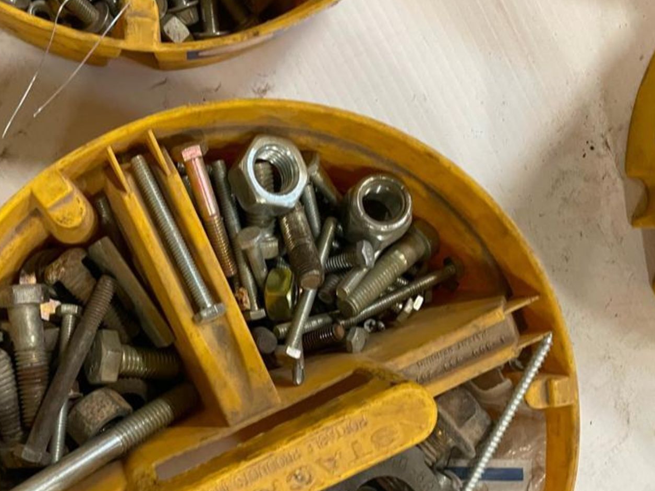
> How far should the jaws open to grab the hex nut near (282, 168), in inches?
1
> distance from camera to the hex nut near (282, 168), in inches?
19
